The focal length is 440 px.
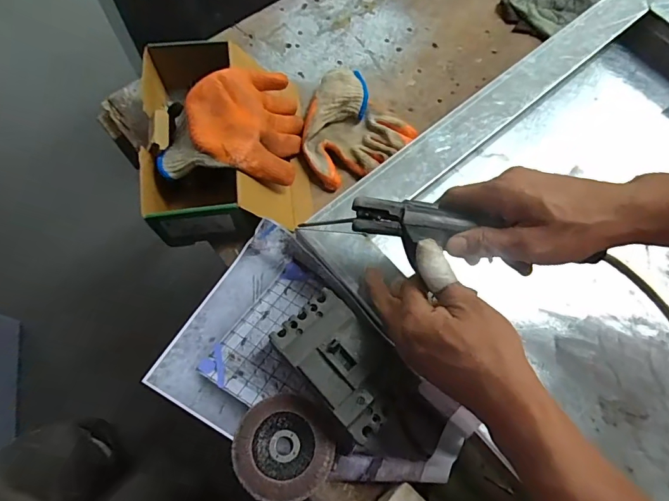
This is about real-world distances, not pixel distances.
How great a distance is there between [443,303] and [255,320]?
210 mm

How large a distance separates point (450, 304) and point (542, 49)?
1.317 feet

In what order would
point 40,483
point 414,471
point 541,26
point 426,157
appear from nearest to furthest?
1. point 414,471
2. point 426,157
3. point 541,26
4. point 40,483

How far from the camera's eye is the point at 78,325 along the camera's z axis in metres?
1.17

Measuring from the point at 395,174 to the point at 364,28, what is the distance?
0.31 m

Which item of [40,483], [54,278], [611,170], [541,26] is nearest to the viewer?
[611,170]

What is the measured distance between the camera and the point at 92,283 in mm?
1236

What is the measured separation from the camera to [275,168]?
48.7 centimetres

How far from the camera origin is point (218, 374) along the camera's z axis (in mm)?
435

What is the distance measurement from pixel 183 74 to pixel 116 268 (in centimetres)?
90.0

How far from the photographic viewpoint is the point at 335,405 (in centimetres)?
38.1

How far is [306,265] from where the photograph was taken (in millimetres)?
478

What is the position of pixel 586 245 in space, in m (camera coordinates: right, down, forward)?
(0.180, -0.004, 0.315)

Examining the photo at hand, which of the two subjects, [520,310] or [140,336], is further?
[140,336]

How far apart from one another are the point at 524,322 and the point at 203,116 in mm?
420

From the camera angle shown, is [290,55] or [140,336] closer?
[290,55]

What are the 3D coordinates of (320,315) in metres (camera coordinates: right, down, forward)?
(-0.013, 0.062, 0.416)

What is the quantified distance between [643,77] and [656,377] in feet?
1.33

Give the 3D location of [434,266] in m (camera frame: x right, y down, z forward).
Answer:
(0.077, 0.012, 0.338)

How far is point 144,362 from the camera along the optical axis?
122.5cm

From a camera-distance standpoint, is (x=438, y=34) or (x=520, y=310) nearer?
(x=520, y=310)

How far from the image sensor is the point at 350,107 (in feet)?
1.85

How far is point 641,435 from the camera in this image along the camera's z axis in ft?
1.47
